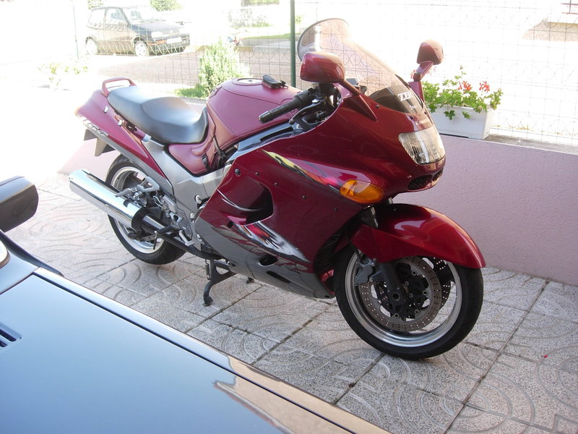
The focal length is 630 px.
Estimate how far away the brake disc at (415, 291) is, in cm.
242.7
